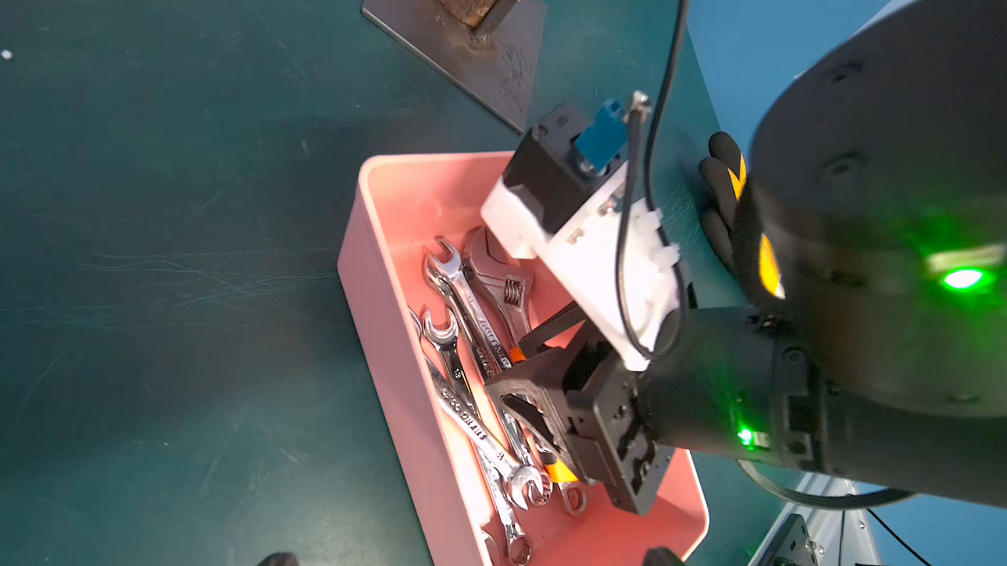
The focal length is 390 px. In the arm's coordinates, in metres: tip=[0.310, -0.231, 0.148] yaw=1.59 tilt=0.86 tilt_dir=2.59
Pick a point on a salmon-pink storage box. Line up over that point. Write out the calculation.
Salmon-pink storage box: at (394, 379)
Where the gripper would land: (342, 468)
Offset right in the image ≈ 0.013 m
Offset up in the image ≈ 0.041 m
Image right, in the arm's axes = (cos(yaw), sin(yaw)) = (cos(1.59), sin(1.59)) = (-0.019, 1.000)
Image up, in the arm's axes = (-sin(yaw), cos(yaw)) = (-1.000, -0.019)
Move = offset right · image right + offset up · image up = 0.013 · (-0.019, 1.000) + 0.041 · (-1.000, -0.019) = (-0.041, 0.012) m
Goal = tip + move = (0.310, -0.231) + (-0.041, 0.012) = (0.269, -0.219) m
Length of the move = √((-0.041)² + 0.012²) = 0.043 m
Lined up before the move (within 0.02 m)? 0.043 ≥ 0.02, so no
